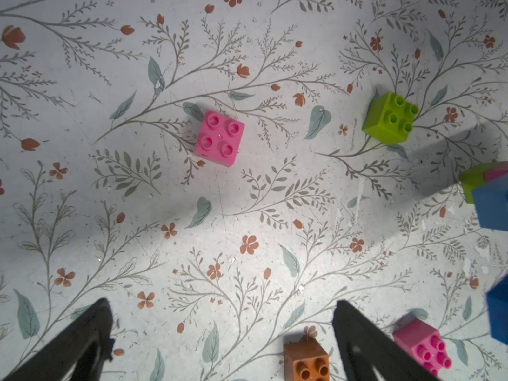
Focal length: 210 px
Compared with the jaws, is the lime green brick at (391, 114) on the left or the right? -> right
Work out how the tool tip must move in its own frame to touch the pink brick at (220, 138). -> left 0.7 cm / up 4.8 cm / forward 9.9 cm
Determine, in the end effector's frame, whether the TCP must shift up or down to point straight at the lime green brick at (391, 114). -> up
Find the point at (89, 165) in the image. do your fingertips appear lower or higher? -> lower
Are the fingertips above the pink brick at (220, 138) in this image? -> no
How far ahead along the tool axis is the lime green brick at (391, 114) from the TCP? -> around 12.9 cm
